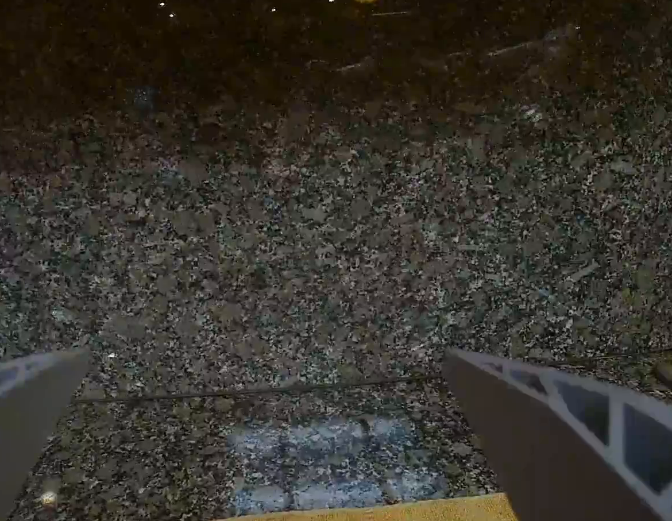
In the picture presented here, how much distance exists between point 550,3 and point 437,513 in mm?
459

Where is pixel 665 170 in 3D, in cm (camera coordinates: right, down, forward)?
(35.0, -9.0, 58.8)

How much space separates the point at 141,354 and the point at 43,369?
480 mm

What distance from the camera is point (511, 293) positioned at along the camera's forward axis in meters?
0.597

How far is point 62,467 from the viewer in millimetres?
458

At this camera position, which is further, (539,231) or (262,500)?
(539,231)

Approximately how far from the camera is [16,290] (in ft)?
1.674

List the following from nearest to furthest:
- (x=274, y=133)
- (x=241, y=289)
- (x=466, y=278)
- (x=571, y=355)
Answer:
(x=274, y=133)
(x=241, y=289)
(x=466, y=278)
(x=571, y=355)

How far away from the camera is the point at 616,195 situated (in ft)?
1.921

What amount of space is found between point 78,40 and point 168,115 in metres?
0.106

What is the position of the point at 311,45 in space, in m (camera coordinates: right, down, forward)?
(-0.018, -0.194, 0.491)

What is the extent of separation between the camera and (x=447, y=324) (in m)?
0.596

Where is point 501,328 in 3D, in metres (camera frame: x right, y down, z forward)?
(0.175, 0.072, 0.607)

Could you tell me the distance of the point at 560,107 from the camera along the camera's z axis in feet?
1.799

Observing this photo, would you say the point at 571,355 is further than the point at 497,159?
Yes

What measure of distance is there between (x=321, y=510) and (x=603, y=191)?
0.415 meters

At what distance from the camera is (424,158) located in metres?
0.540

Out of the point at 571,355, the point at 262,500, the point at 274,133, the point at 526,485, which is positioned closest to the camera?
the point at 526,485

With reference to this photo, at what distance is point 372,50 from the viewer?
50.3 centimetres

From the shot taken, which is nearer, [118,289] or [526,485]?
[526,485]

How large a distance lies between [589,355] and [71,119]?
0.593 metres

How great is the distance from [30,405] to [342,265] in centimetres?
46.8

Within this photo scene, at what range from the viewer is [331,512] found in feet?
1.381
